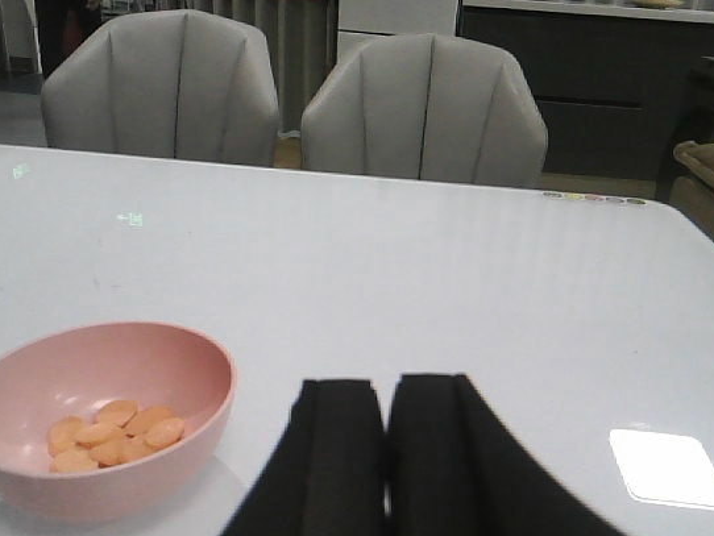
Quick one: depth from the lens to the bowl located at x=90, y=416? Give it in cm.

38.9cm.

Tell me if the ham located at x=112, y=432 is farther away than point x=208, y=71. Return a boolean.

False

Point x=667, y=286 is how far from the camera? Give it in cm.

63.7cm.

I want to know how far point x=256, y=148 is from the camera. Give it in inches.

50.7in.

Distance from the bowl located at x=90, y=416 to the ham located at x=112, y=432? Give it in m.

0.026m.

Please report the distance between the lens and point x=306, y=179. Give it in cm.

88.9cm.

